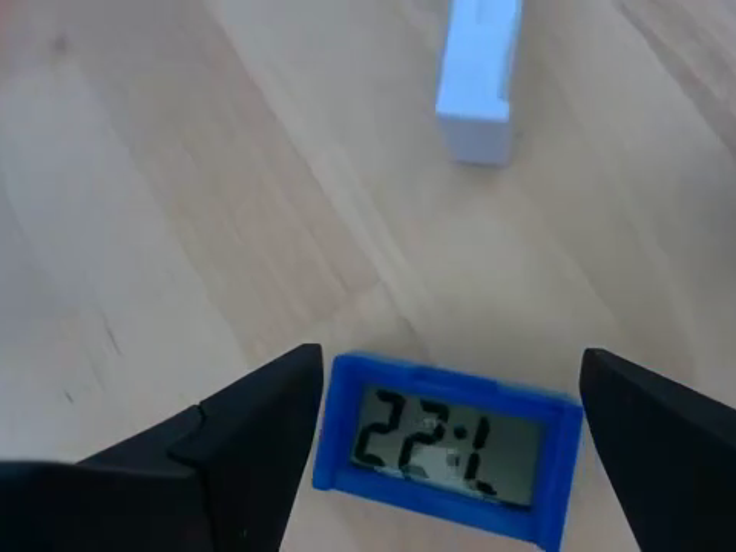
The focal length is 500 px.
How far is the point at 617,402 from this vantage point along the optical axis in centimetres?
8.7

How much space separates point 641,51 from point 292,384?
0.404 ft

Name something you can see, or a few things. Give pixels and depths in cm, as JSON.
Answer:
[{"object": "white block", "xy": [479, 85], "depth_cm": 10.6}, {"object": "small blue clock", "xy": [443, 445], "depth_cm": 12.4}]

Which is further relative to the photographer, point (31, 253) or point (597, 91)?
point (31, 253)

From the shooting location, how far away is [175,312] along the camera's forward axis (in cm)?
15.8

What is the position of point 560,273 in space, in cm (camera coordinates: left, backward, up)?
(-5.1, -12.9, 0.1)

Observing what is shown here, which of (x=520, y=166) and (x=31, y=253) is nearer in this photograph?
(x=520, y=166)

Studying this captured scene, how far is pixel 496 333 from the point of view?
5.20 inches

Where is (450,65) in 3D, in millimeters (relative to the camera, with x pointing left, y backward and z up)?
(-18, -109, 47)

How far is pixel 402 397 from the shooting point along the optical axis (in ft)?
0.42

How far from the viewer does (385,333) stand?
140 mm

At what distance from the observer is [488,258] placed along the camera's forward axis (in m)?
0.13

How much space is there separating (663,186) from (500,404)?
71 mm

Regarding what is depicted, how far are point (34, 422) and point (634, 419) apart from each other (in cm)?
17.9

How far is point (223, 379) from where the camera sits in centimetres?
15.2

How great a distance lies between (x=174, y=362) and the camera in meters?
0.16

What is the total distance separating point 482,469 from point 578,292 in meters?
0.05

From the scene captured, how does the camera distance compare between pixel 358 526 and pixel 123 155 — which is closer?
pixel 358 526
